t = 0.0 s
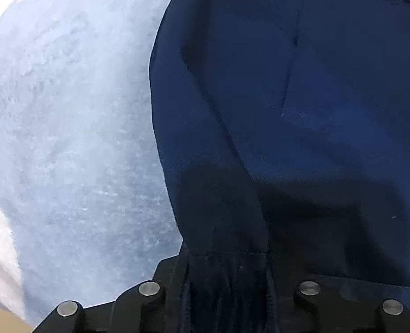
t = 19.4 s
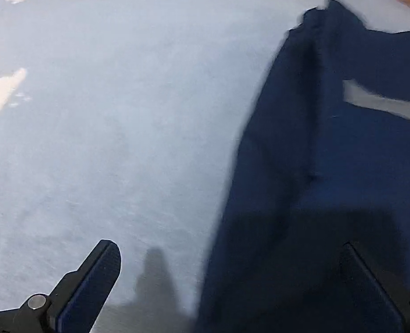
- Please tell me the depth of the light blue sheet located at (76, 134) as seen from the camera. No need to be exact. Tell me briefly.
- Roughly 8 inches.
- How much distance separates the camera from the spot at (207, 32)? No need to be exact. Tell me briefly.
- Close to 11 inches.
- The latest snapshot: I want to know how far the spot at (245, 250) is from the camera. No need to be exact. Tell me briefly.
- Roughly 5 inches.
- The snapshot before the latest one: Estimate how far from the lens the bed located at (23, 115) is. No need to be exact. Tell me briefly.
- Its depth is about 6 inches.
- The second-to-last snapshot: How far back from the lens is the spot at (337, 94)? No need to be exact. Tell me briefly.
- Close to 5 inches.
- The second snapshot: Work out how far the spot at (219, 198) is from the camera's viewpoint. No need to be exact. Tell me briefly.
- Around 7 inches.
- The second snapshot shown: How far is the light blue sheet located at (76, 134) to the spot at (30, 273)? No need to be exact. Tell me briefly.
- approx 4 inches
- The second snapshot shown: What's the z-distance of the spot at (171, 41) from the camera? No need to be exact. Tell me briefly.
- I'd say 11 inches.
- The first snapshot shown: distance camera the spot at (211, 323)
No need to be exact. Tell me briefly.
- The camera is 3 inches from the spot at (211, 323).
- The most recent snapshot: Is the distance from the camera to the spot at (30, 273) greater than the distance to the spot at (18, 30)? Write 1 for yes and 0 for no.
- 0
